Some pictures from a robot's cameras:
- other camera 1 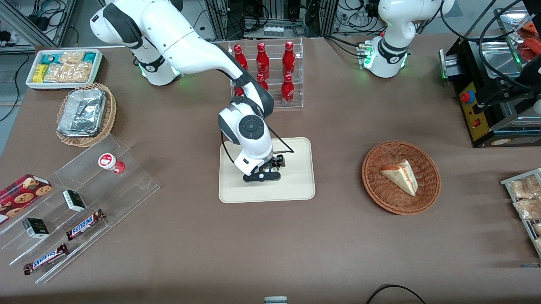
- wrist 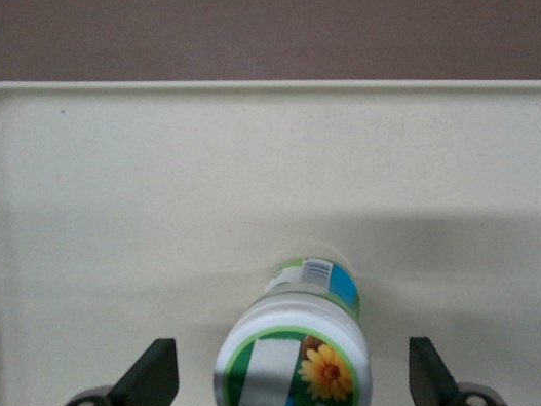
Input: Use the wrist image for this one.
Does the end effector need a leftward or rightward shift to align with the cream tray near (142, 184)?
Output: left
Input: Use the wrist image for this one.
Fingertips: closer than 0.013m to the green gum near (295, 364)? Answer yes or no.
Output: no
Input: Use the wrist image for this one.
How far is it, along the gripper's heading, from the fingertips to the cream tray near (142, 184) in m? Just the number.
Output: 0.066
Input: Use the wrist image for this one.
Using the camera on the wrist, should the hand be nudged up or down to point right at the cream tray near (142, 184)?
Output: up
